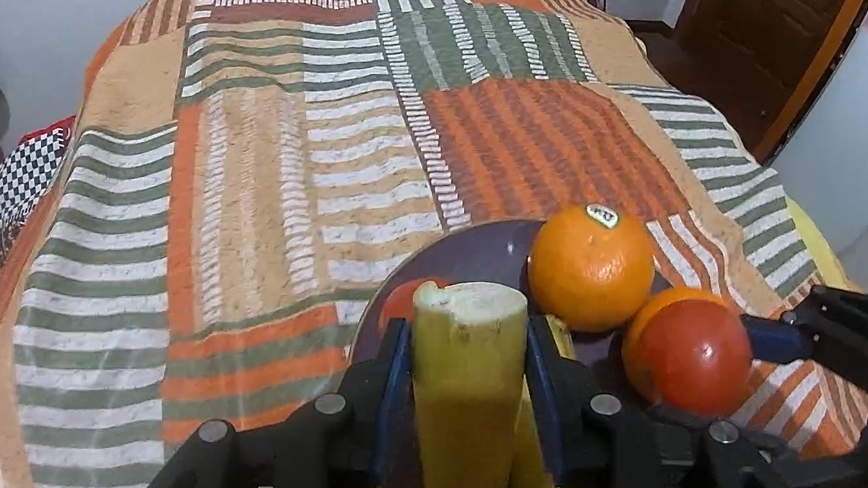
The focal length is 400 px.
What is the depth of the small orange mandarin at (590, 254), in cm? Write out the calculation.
Real size ~ 6.3 cm
Opposite edges: (590, 204), (590, 331)
Apparent size = 331 - 204 = 127 px
Depth = focal length * real size / apparent size = 400 * 6.3 / 127 = 19.8 cm
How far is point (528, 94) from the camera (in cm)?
33.0
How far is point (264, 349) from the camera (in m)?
0.182
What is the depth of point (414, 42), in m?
0.357
